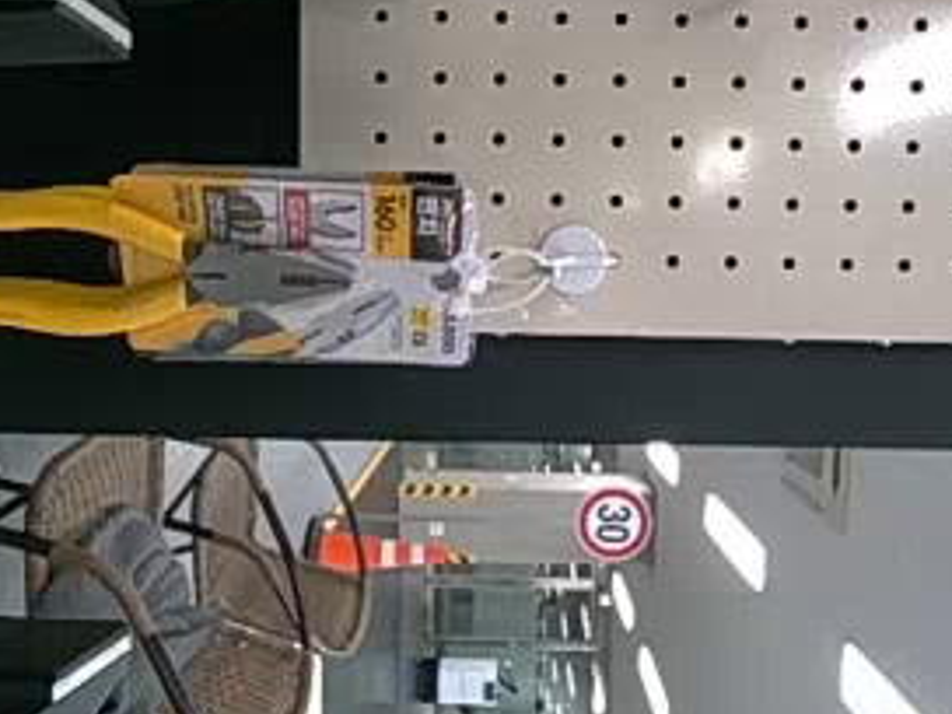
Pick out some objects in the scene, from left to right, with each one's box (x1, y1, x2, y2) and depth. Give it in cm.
1. yellow-handled pliers: [189, 290, 402, 357]; 30.1 cm
2. white pegboard hook: [462, 224, 623, 315]; 37.4 cm
3. round speed limit sign: [574, 490, 654, 564]; 469.8 cm

